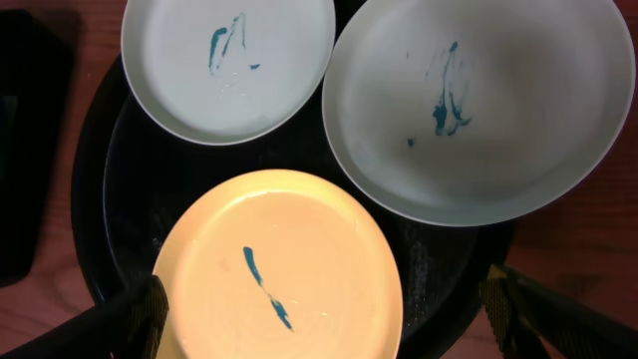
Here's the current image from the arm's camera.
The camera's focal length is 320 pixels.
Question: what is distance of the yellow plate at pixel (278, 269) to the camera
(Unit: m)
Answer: 0.240 m.

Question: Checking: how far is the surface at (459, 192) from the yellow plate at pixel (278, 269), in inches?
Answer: 5.5 in.

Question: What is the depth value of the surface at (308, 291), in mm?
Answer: 232 mm.

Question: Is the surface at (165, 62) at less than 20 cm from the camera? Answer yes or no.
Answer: No.

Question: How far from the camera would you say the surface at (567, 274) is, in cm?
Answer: 21.4 cm.

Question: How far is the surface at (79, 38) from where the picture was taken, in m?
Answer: 0.336 m.

